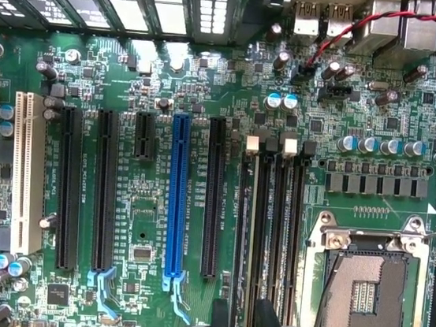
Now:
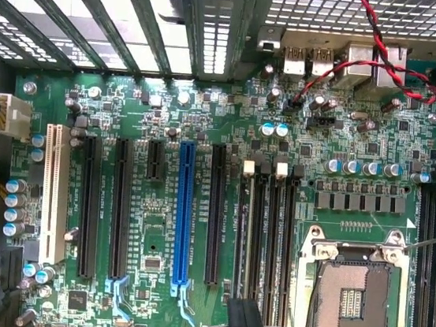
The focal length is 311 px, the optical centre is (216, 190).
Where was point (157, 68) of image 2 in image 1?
[145, 28]
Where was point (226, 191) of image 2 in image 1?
[226, 172]
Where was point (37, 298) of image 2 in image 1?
[11, 292]
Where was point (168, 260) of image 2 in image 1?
[160, 250]
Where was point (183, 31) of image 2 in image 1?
out of view
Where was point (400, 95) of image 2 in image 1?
[426, 62]
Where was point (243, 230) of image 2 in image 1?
[245, 216]
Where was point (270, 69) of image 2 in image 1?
[278, 30]
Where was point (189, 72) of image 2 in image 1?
[183, 32]
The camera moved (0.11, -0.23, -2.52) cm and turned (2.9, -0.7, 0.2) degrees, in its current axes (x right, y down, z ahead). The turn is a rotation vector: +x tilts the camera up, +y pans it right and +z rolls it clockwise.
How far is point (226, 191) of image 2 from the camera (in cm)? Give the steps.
Same point in image 1: (226, 172)
Lens distortion: small
Corrected for the turn = (226, 172) rotated by (-2.9, 0.7, -0.2) degrees = (230, 188)
Shift in x = 230 - 226 = 4 px, too small to triangulate
Depth ~ 20.7 cm
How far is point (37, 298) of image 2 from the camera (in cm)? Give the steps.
Same point in image 1: (11, 292)
Lens distortion: small
Corrected for the turn = (11, 292) rotated by (-2.9, 0.7, -0.2) degrees = (13, 310)
Shift in x = 13 - 37 = -24 px
Pixels from centre = 13 - 216 = -203 px
Depth = (focal length * move right - pixels from centre * move ahead) / shift = (311 * 0.11 - (-203) * (-2.52)) / (-24) = (34.21 - 511.56) / (-24) = -477.35 / (-24) = 19.9 cm
